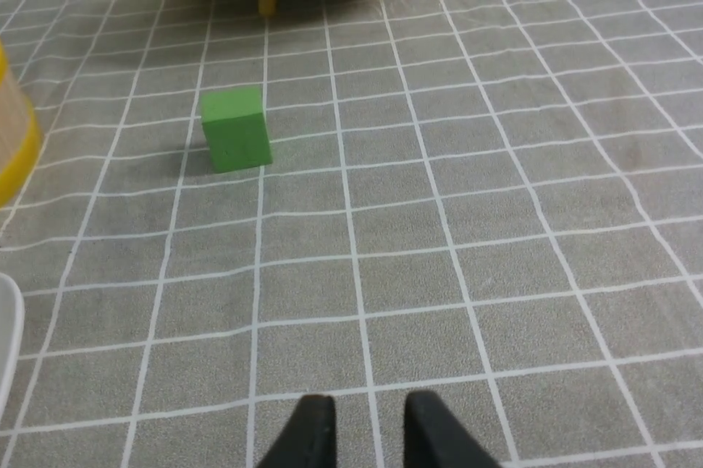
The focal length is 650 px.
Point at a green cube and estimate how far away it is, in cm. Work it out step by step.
Pixel: (231, 107)
Edges: (228, 89), (241, 169)
Span in the image = sqrt((241 - 228)^2 + (169 - 89)^2) = 81 px
Actual span ≈ 4.9 cm
Distance from the camera = focal length * actual span / span in the image = 650 * 4.9 / 81 = 39.3 cm
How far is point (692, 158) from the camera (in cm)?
36.6
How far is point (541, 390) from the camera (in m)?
0.264
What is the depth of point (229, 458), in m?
0.254
